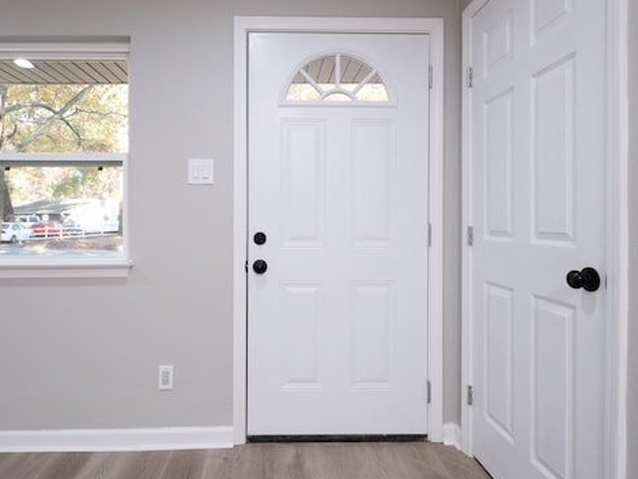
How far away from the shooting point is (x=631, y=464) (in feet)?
4.04

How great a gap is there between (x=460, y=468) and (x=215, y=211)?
163 cm

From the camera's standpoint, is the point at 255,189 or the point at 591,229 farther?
the point at 255,189

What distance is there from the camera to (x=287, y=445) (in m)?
2.07

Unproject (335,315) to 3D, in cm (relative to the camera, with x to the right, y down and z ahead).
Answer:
(7, 38, 211)

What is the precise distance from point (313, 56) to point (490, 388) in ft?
5.73

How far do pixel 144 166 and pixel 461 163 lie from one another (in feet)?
5.13

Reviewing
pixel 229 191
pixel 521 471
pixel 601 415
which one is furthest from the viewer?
pixel 229 191

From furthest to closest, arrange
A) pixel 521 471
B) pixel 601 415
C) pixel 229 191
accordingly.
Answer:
pixel 229 191 > pixel 521 471 > pixel 601 415

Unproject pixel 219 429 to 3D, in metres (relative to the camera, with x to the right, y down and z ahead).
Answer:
(-0.50, 0.94, 2.05)

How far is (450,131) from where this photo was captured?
6.94 feet

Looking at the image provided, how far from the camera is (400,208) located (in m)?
2.11

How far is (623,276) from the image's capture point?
48.1 inches

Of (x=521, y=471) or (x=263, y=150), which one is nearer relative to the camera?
(x=521, y=471)

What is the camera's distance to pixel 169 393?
6.65 feet

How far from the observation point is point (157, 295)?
6.58 ft

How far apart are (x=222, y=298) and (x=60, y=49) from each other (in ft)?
5.05

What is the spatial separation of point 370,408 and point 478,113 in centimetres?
151

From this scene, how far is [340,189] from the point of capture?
2.07m

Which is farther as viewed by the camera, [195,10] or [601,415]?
[195,10]

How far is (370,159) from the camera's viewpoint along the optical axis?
2.08m

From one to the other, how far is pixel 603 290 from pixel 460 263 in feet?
2.79

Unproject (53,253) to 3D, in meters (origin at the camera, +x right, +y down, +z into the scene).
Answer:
(-1.39, 0.07, 2.02)
